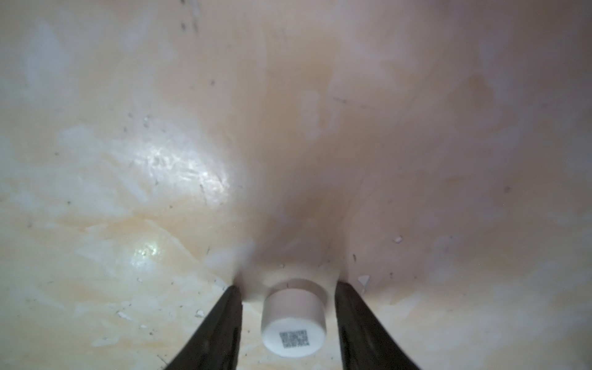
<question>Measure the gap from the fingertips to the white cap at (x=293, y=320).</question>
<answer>1.3 centimeters</answer>
